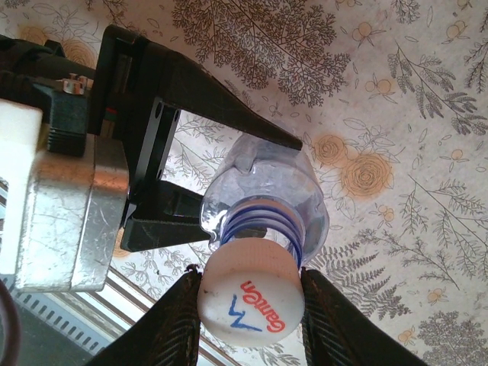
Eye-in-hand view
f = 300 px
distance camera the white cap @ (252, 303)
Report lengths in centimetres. 8.3 centimetres.
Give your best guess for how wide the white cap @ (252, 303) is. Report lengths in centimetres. 2.9 centimetres.
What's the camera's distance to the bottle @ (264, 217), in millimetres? 104 millimetres.
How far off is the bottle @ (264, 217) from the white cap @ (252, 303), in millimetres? 31 millimetres.
